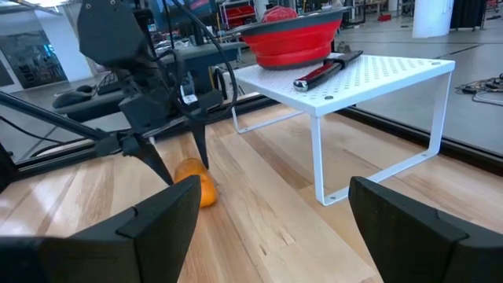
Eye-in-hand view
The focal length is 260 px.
Operator: Straight-line check: does the black-handled knife located at (334,64) lie more than 50 centimeters from the fingertips?
Robot: no
Operator: Taking the black-handled knife located at (334,64) as the reference point, is the orange fruit located at (191,167) to the right or to the left in the picture?
Robot: left
Operator: Which vertical direction in the image is the orange fruit located at (191,167) from the black-handled knife located at (334,64)? Answer up or down.
Robot: down
Operator: do the fingertips undershoot the orange fruit located at (191,167) when the gripper goes 20 centimeters forward?
Robot: yes
